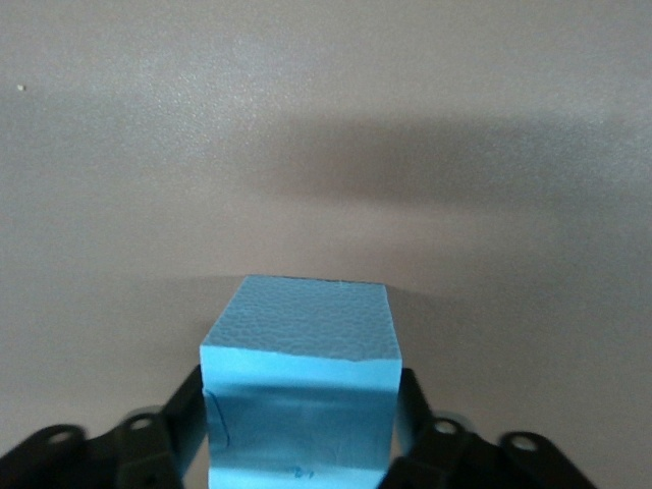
1. For this image, determine the depth of the spot at pixel (209, 393). Answer in mm. Roughly is fine. Digits only.
115
2. what is distance of the spot at pixel (533, 174) to the camera
Answer in mm. Roughly is fine. Digits only.
152
3. Find the distance between the spot at pixel (581, 349) and the spot at pixel (533, 174). Answer in mm. Roughly is fine. Digits only.
82
4. How far off is the spot at pixel (173, 292) from whoever took this picture? Answer in mm. Roughly is fine. Digits only.
170
5. Check if the spot at pixel (567, 305) is closer to camera than the spot at pixel (436, 28).
no
